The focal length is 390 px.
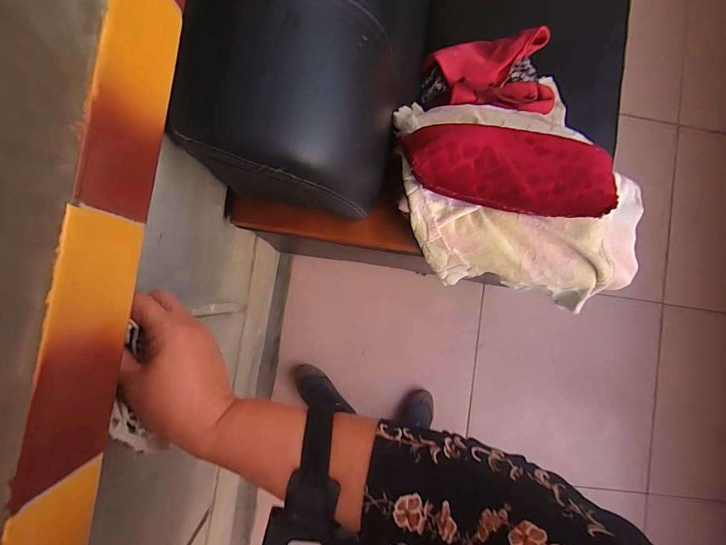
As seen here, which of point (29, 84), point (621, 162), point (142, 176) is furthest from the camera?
point (621, 162)

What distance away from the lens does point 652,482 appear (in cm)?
135.8

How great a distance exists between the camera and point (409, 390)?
1240 millimetres

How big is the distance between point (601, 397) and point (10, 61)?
1639 millimetres

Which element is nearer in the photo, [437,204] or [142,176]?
[142,176]

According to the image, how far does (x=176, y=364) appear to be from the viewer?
10.84 inches

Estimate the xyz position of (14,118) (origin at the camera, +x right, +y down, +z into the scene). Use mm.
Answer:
(-168, -74, 187)

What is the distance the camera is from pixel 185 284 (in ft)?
1.691

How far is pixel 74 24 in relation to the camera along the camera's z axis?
19.5cm

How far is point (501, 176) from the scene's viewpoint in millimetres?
555

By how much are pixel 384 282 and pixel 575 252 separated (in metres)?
0.682

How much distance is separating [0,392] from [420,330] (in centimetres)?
115.4

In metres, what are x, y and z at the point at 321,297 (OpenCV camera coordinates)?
(-0.134, 0.082, 1.250)

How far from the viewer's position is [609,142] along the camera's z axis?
0.940 metres

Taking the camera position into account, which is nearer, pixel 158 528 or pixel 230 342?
pixel 158 528

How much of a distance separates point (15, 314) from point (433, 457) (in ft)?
0.828

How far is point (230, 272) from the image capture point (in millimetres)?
728

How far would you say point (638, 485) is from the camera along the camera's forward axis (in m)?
1.354

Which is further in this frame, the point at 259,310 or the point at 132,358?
the point at 259,310

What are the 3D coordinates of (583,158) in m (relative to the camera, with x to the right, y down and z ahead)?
(0.328, -0.169, 0.575)

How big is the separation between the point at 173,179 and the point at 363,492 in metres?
0.364

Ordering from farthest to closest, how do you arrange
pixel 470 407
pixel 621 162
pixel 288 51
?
pixel 621 162 → pixel 470 407 → pixel 288 51

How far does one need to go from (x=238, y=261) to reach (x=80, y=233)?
580mm
